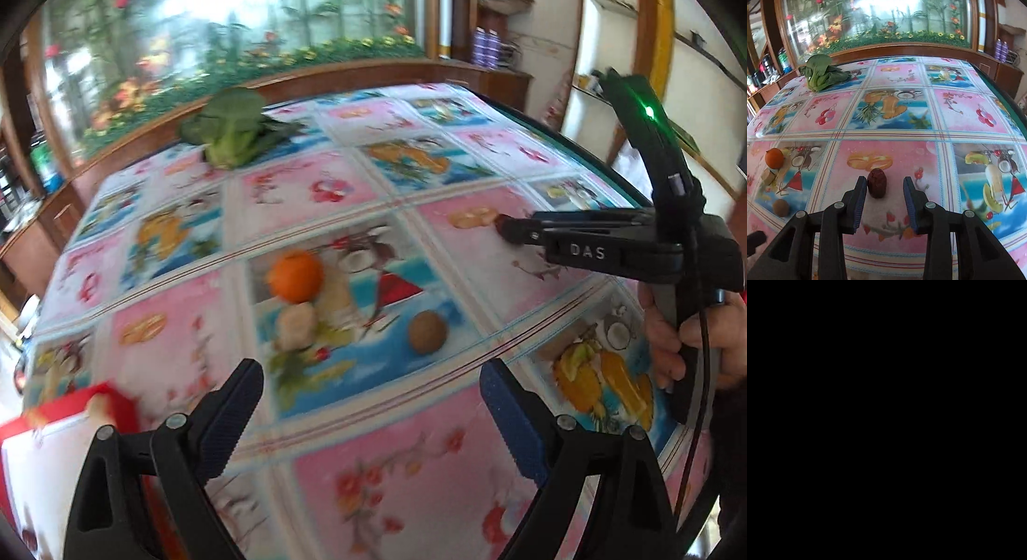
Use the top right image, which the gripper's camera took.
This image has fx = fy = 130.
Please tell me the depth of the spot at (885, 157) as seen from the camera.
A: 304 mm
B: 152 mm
B
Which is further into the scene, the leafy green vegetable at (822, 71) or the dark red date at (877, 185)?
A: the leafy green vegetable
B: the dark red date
A
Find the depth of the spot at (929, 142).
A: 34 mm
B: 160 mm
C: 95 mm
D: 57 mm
B
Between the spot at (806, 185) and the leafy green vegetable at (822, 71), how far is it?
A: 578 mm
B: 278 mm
B
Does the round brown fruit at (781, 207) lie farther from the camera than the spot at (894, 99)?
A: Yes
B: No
B
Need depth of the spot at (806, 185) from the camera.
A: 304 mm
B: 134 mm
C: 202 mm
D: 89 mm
B
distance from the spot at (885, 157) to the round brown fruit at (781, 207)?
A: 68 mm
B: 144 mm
B
